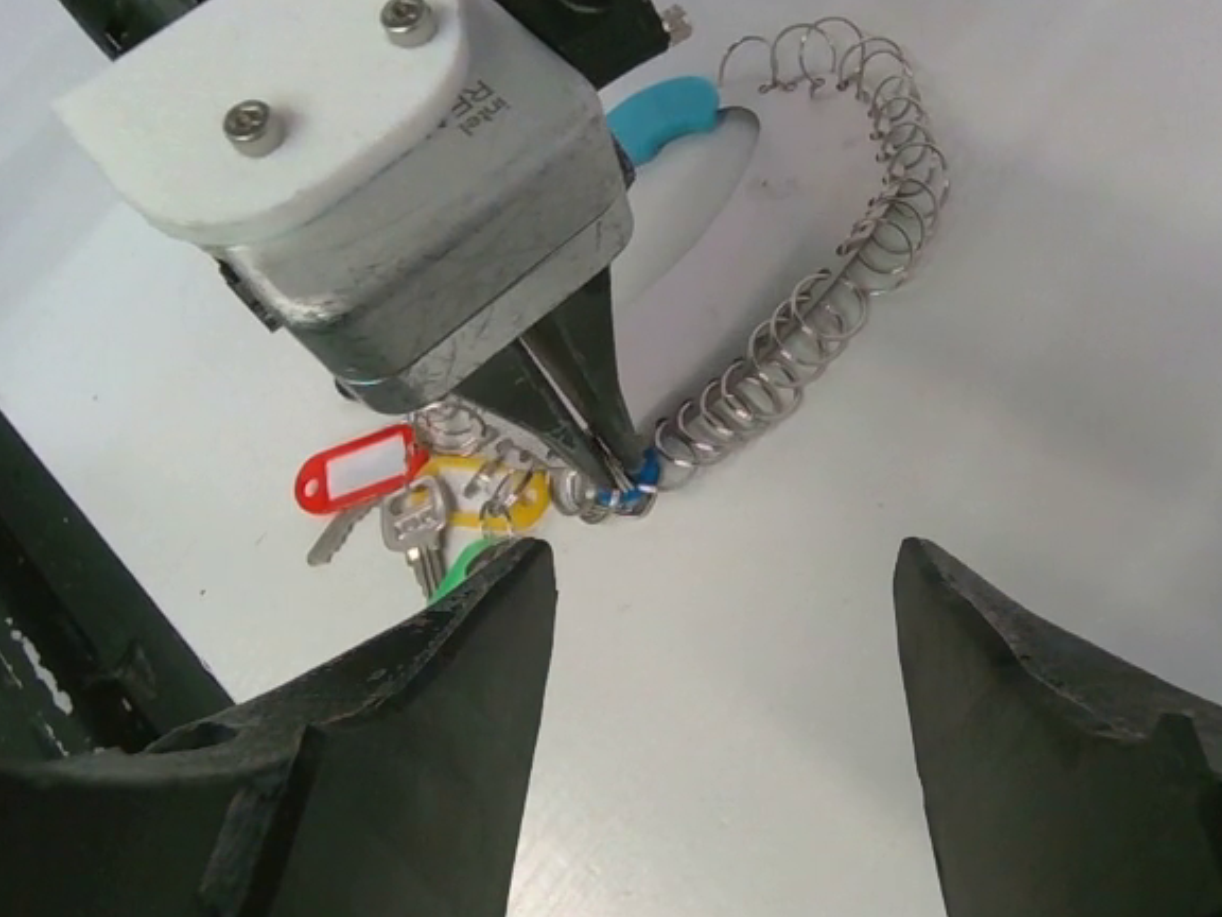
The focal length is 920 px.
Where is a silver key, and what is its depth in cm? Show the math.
Location: (416, 512)
Edges: (416, 478), (416, 578)
Apparent span = 578 − 478 = 100 px
Real span ≈ 3.3 cm
Depth = focal length × real span ÷ apparent span = 920 × 3.3 ÷ 100 = 30.4 cm
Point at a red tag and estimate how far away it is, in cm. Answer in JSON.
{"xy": [353, 472], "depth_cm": 30.4}
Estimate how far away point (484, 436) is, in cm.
29.1
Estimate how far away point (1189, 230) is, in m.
0.255
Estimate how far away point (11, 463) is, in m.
0.367
